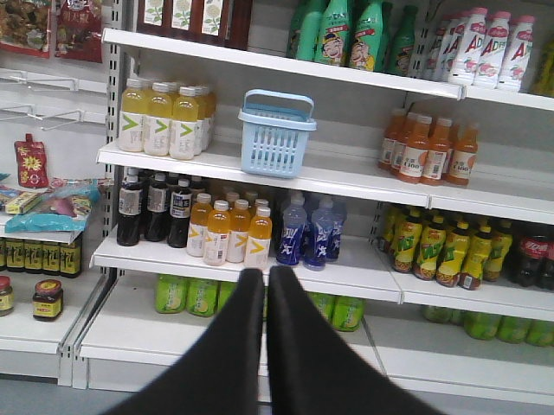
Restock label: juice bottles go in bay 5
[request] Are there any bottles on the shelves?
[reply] Yes, lots of them
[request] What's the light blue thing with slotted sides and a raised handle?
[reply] A basket
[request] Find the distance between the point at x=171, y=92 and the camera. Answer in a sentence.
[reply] The camera's distance to the point at x=171, y=92 comes out to 113 centimeters.
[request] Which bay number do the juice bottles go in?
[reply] Bay 5
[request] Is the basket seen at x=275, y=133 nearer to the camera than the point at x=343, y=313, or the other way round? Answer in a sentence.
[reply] Checking the point at x=343, y=313 against the basket seen at x=275, y=133, the one with less depth is the basket seen at x=275, y=133.
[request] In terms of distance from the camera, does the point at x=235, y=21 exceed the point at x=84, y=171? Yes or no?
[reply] No
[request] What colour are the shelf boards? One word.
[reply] White
